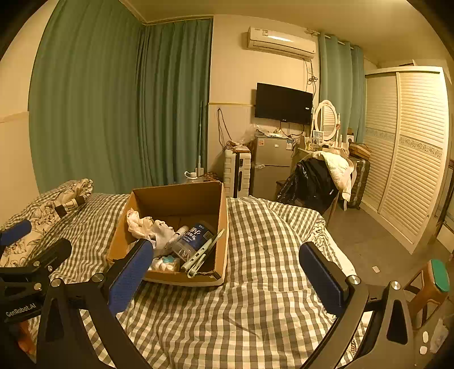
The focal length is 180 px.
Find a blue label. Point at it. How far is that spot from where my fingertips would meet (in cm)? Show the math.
Where the fingertips would meet: at (228, 238), depth ≈ 12.9 cm
Blue label: at (199, 233), depth ≈ 32.3 cm
Ahead = object depth - fingertip depth = 32.3 - 12.9 = 19.4 cm
Right of the fingertips ≈ -5.3 cm
Down from the fingertips ≈ 4.6 cm
Total distance = √(ahead² + right² + down²) = √(19.4² + (-5.3)² + 4.6²) = 20.6 cm
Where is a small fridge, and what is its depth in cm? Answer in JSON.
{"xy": [271, 153], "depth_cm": 173.2}
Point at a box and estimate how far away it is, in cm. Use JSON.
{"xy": [188, 204], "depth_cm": 39.6}
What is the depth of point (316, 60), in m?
1.60
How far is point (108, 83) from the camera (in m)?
1.12
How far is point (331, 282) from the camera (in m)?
0.06
